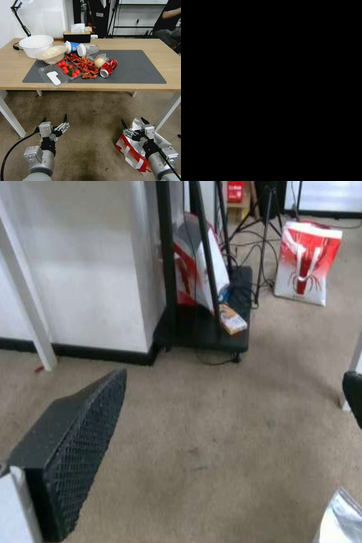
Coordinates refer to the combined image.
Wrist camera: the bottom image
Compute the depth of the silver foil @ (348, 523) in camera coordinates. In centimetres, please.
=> 40.6 cm
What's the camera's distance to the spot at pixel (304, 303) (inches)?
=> 56.6 in
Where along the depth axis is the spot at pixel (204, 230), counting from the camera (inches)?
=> 38.7 in
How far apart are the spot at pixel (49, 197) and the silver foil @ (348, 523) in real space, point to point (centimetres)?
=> 108.6 cm
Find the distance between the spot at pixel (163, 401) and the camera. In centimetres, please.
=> 103.1 cm
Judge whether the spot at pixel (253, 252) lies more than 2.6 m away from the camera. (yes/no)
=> no
